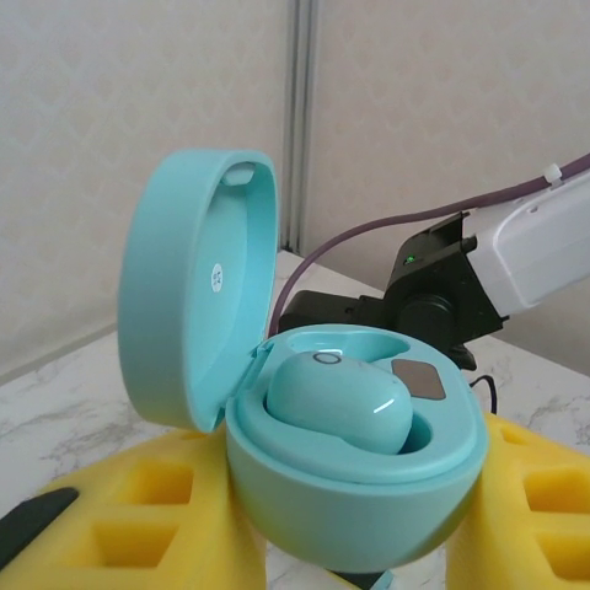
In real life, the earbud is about 2.0 cm long.
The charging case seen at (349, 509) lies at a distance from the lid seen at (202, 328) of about 3.8 cm.
